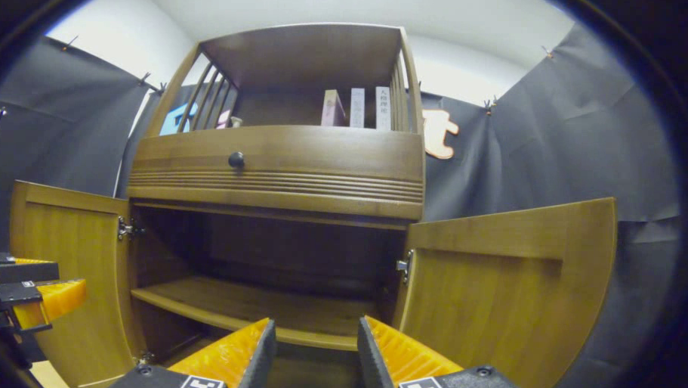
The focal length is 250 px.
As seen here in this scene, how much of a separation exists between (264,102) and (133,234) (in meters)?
0.707

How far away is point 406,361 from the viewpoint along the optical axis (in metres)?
0.081

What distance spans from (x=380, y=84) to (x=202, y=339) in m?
1.113

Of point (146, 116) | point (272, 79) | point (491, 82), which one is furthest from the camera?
point (491, 82)

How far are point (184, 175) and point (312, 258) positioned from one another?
415 millimetres

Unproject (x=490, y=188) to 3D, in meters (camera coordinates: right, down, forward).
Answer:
(0.652, -0.050, 0.939)

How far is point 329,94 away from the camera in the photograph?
0.670m

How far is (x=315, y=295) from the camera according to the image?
0.562 metres

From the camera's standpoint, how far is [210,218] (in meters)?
0.654

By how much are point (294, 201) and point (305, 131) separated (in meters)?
0.130

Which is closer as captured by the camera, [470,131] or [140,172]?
[140,172]

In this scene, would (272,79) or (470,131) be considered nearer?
(272,79)

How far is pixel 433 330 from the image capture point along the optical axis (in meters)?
0.205

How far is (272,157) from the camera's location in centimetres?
35.7

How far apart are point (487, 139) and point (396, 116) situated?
2.284 ft

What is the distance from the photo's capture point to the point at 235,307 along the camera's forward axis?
398 millimetres

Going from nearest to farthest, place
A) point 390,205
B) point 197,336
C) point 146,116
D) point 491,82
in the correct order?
1. point 390,205
2. point 197,336
3. point 146,116
4. point 491,82

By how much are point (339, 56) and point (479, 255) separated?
71.6 cm

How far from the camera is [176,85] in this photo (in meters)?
0.459

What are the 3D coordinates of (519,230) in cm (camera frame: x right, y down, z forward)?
(12.0, 2.2, 13.0)

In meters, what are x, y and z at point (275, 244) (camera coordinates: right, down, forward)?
(-0.191, 0.158, 0.640)

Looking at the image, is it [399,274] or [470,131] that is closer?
[399,274]

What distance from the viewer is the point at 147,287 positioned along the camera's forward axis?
0.374 metres
